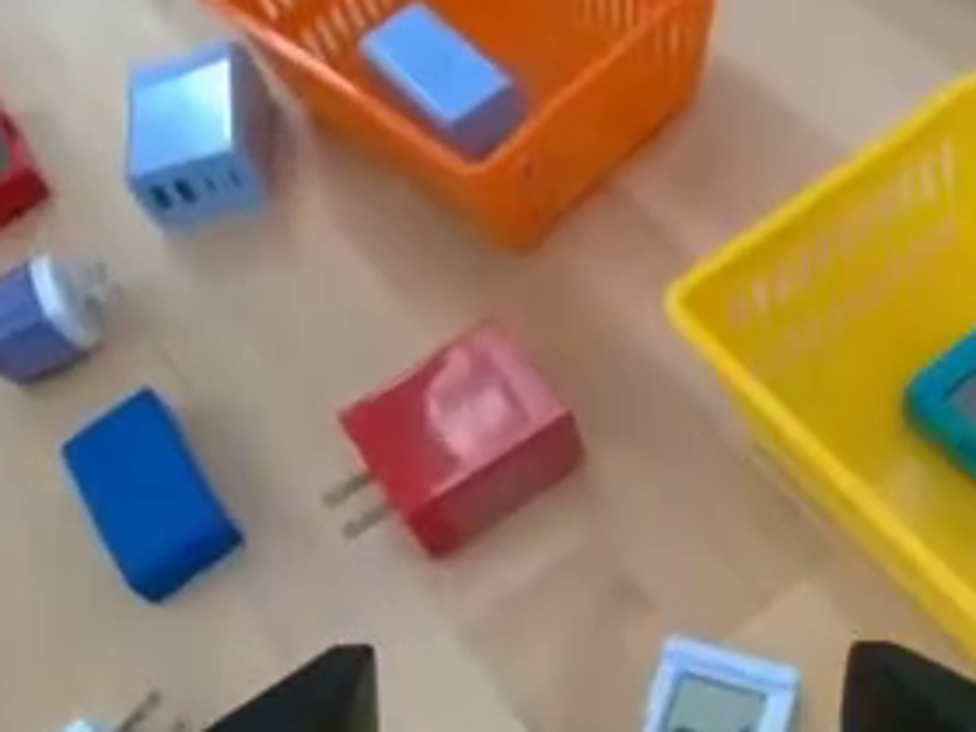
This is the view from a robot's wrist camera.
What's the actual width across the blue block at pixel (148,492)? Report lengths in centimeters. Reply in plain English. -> The real width of the blue block at pixel (148,492) is roughly 3.7 centimeters.
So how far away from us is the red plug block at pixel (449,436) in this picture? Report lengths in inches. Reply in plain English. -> From the viewpoint of this photo, the red plug block at pixel (449,436) is 12.5 inches away.
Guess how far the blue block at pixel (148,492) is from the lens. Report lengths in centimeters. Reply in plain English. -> In this image, the depth of the blue block at pixel (148,492) is roughly 34.4 centimeters.
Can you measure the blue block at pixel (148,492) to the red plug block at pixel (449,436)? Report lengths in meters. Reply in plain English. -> The blue block at pixel (148,492) and the red plug block at pixel (449,436) are 0.098 meters apart.
